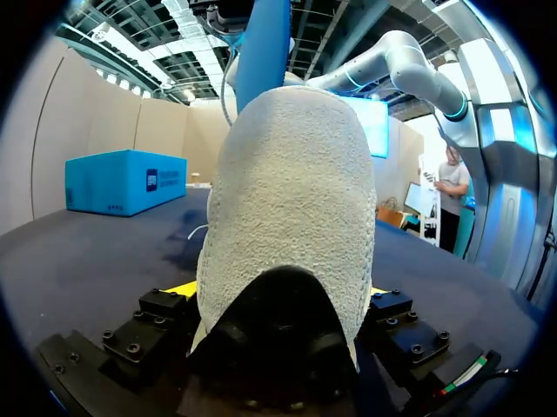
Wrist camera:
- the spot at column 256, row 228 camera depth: 2.8 inches
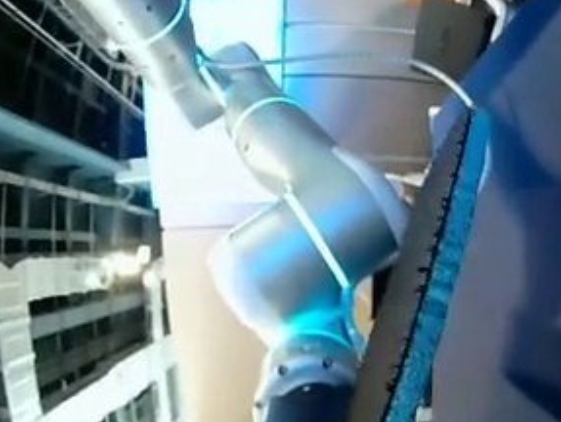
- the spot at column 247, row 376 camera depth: 91.4 inches
